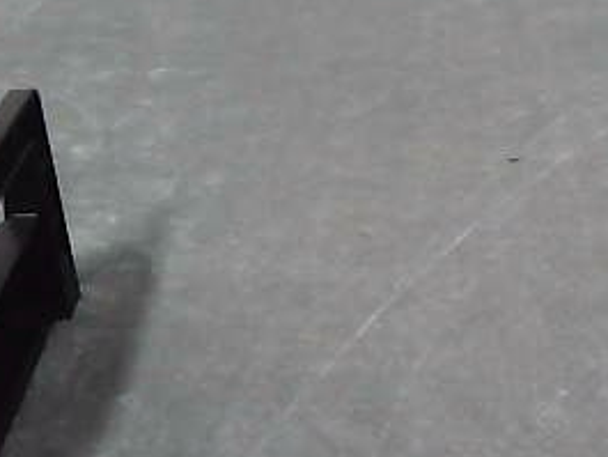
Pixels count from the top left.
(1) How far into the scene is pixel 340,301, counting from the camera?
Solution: About 37 centimeters.
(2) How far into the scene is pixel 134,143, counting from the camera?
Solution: About 48 centimeters.
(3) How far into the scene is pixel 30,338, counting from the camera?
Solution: About 34 centimeters.
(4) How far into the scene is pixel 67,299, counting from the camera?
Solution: About 36 centimeters.
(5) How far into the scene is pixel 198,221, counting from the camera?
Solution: About 42 centimeters.
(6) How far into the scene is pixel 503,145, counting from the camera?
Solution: About 47 centimeters.
